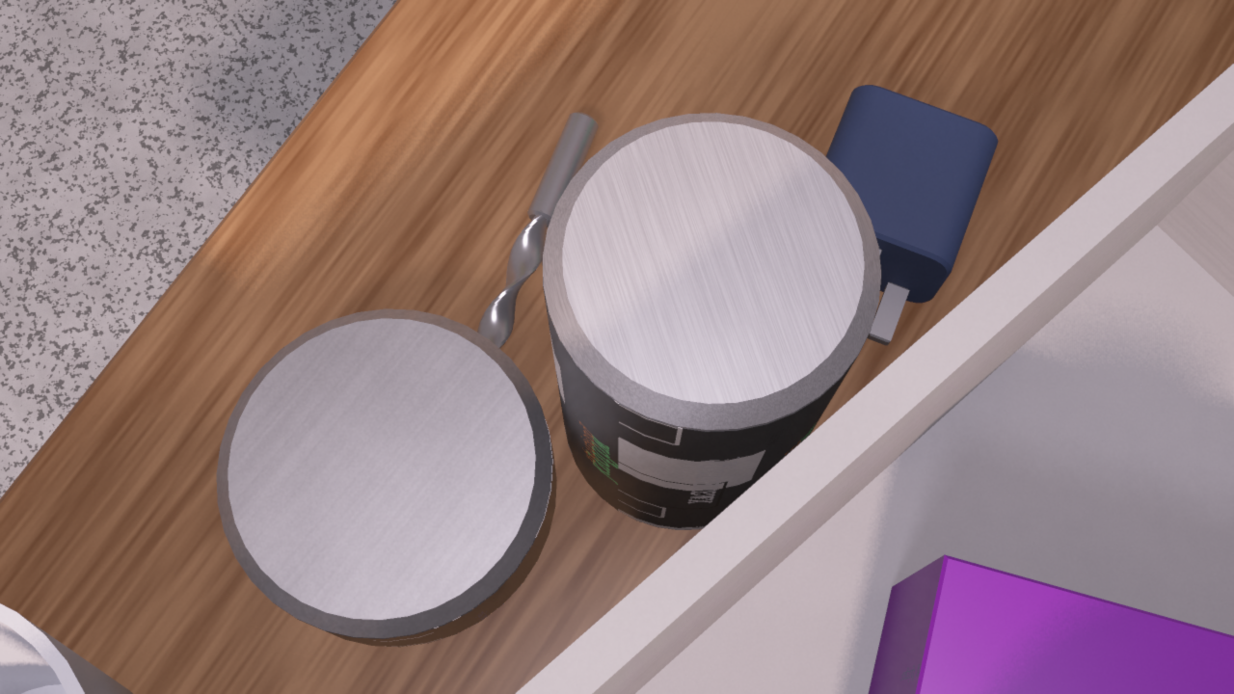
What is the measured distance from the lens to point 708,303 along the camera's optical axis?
24.7 cm

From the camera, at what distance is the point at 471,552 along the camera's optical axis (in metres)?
0.32

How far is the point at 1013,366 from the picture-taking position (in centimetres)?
36.8

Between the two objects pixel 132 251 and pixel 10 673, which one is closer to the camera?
pixel 10 673

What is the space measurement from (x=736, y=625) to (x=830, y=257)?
0.13 metres

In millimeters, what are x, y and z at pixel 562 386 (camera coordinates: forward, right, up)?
(291, -12, -9)

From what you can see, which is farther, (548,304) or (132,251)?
(132,251)

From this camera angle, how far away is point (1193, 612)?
34.8 centimetres

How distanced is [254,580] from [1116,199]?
220 mm

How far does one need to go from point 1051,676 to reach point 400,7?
0.27 metres

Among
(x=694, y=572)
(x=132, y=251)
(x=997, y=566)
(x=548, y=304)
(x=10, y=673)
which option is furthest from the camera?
(x=132, y=251)

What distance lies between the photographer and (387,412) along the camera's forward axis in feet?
1.08

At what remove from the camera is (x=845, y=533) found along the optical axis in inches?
13.93

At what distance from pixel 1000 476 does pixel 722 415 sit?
14.6 centimetres

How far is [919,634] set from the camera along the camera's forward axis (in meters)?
0.30

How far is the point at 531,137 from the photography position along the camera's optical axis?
39.2cm

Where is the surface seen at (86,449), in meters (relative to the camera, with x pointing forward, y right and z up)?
(0.363, -0.148, -0.029)
